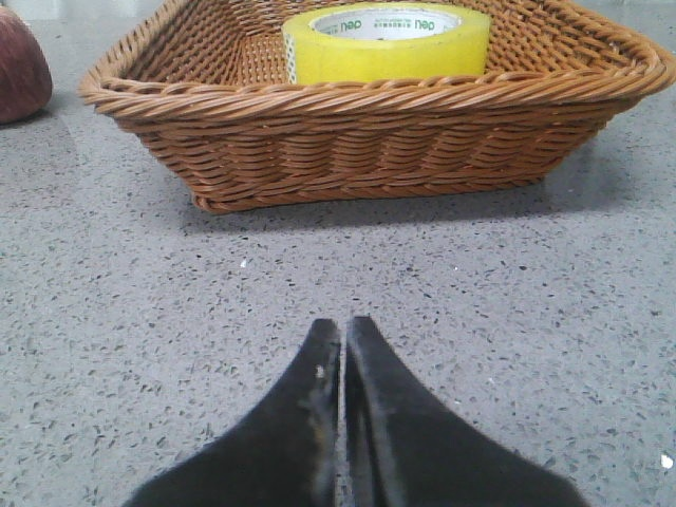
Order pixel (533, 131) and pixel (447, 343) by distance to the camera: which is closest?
Pixel (447, 343).
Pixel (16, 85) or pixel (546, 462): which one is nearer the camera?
Pixel (546, 462) is nearer the lens.
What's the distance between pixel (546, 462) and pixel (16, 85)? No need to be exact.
The distance is about 354 mm.
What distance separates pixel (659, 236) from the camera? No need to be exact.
225 mm.
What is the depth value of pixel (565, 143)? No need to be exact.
It's 230 mm away.
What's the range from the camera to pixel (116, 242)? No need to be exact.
I'd estimate 234 mm.
